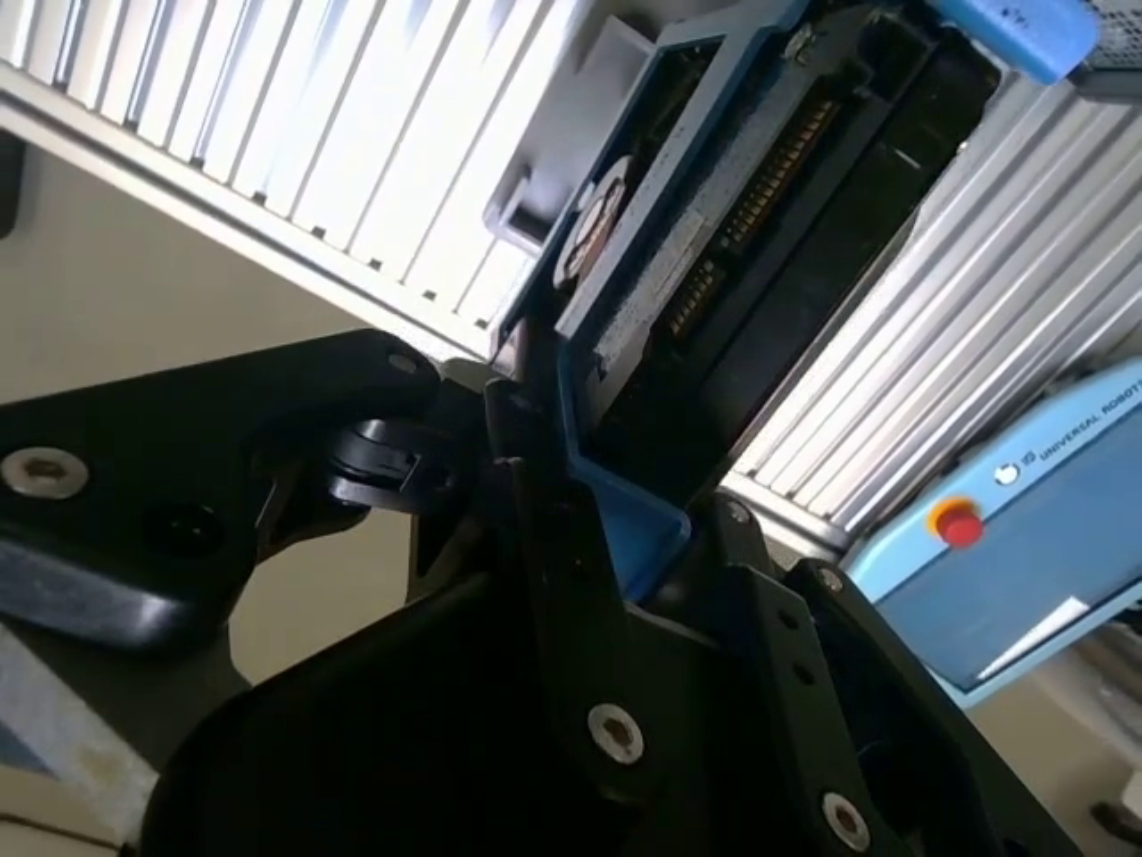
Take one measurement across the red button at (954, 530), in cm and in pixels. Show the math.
True span ≈ 3.0 cm
Edges: (941, 539), (977, 515)
Apparent span = sqrt((977 - 941)^2 + (539 - 515)^2) = 43 px
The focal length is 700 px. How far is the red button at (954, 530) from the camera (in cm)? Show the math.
Depth = focal length * true span / apparent span = 700 * 3.0 / 43 = 48.8 cm
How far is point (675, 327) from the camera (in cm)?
11.1
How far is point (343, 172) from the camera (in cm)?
43.8
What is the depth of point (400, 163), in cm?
43.6
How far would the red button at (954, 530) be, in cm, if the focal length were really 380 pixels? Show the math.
Depth = focal length * true span / apparent span = 380 * 3.0 / 43 = 26.5 cm
